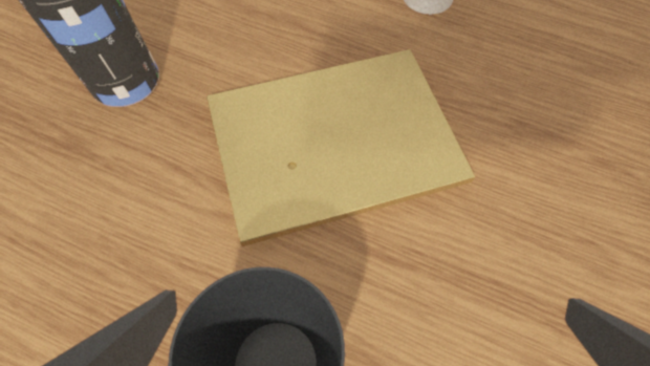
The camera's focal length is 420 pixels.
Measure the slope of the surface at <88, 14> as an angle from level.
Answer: 90 deg
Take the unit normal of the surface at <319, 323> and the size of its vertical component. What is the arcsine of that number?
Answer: 13 deg
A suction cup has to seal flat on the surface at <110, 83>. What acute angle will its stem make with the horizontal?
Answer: 0 deg
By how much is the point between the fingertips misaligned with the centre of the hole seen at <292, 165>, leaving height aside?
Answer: 13 centimeters
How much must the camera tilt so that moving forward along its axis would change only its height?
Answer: 28 deg
